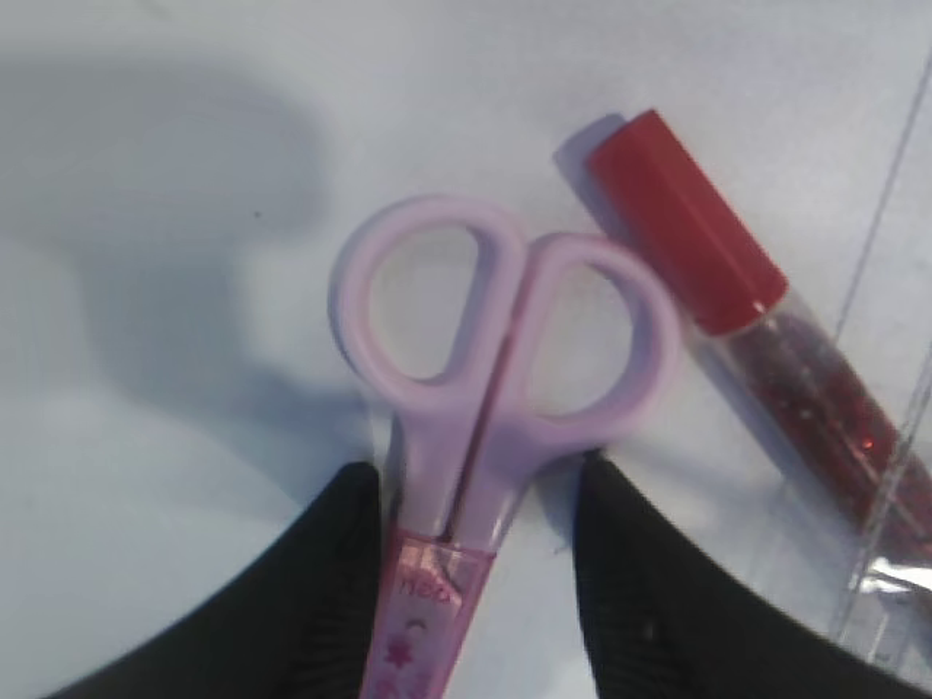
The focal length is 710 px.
Say how far the tool tip is from the pink scissors seen at column 476, row 444. Answer in metres. Answer in a sentence.
Answer: From the end effector fingertips to the pink scissors seen at column 476, row 444 it is 0.014m.
